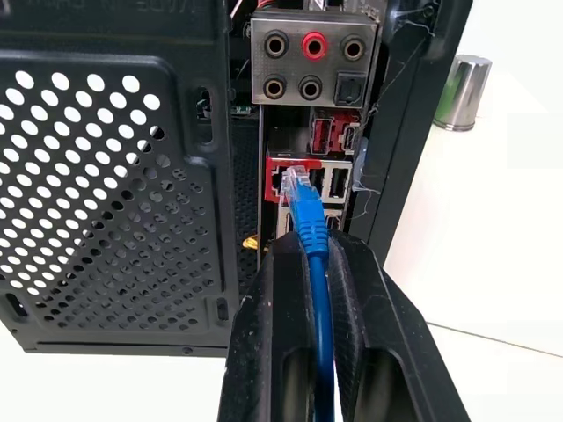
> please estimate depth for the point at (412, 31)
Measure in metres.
0.100
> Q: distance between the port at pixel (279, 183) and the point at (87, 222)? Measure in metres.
0.080
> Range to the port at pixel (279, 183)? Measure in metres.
0.135
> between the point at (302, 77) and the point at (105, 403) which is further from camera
point at (105, 403)
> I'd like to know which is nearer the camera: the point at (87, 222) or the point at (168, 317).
point at (87, 222)
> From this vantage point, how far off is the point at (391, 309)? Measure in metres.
0.065
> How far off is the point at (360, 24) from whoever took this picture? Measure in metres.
0.103
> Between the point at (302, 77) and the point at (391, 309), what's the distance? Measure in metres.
0.079
